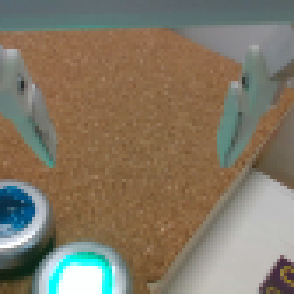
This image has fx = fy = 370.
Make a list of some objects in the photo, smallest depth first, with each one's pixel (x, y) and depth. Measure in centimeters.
1. round silver tin: [40, 281], 24.2 cm
2. round silver tin: [26, 229], 26.8 cm
3. white cardboard box: [236, 250], 44.4 cm

